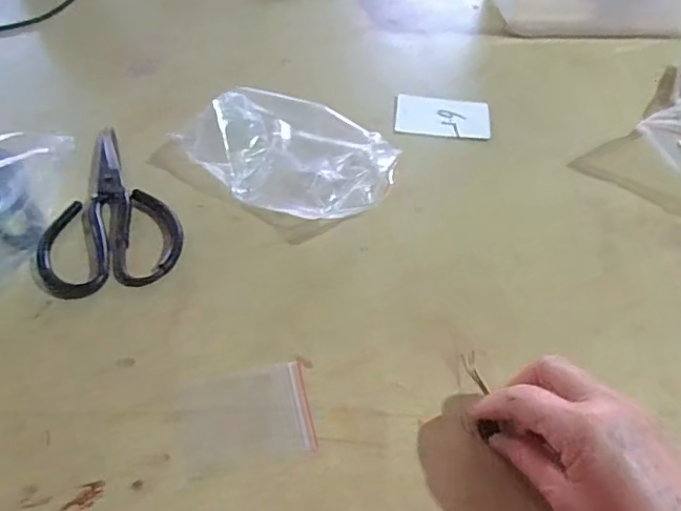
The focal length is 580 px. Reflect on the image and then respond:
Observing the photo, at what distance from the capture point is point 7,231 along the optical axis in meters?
0.416

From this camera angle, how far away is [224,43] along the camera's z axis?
633mm

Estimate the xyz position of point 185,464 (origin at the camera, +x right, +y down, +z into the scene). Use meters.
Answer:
(-0.093, 0.125, 0.349)

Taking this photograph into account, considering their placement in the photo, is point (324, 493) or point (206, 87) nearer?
point (324, 493)

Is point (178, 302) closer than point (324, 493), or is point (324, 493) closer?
point (324, 493)

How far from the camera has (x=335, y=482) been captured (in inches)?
13.65

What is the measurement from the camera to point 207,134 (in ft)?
1.615

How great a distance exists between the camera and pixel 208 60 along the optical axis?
0.615m

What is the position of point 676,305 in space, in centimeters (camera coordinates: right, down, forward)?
(25.1, 3.7, 43.8)

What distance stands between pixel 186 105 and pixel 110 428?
33.1 cm

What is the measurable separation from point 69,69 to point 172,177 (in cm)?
21.5

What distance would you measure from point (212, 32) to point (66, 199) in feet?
0.918

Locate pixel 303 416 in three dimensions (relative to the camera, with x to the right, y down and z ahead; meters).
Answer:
(-0.024, 0.103, 0.372)

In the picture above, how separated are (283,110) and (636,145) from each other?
12.65 inches

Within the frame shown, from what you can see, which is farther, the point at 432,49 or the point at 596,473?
the point at 432,49

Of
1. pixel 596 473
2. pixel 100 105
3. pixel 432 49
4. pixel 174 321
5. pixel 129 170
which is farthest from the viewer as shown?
pixel 432 49

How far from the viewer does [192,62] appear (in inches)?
24.14

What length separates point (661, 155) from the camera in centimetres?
52.3

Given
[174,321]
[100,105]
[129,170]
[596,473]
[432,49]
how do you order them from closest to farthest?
[596,473] < [174,321] < [129,170] < [100,105] < [432,49]

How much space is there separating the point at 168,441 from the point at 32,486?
0.263 feet

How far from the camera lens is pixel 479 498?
0.352 meters

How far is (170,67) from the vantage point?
609 millimetres

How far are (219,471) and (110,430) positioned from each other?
7.3 centimetres
